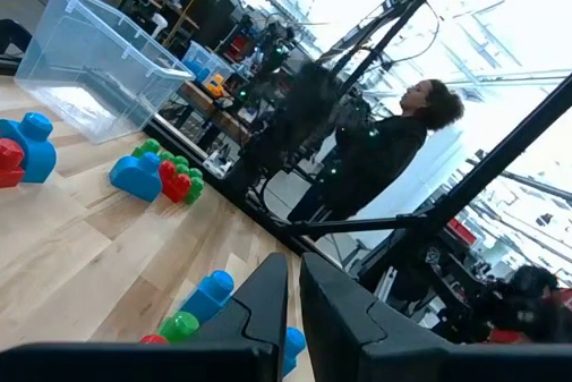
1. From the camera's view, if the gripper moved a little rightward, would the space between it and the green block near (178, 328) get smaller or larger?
larger
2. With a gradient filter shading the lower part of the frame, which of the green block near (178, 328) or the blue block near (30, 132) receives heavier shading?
the green block
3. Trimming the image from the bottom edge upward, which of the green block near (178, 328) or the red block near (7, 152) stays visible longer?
the red block
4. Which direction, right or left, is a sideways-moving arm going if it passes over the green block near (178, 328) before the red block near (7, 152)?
left
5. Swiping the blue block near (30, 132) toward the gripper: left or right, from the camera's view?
right
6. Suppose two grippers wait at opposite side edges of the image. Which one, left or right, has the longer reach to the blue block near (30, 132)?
right
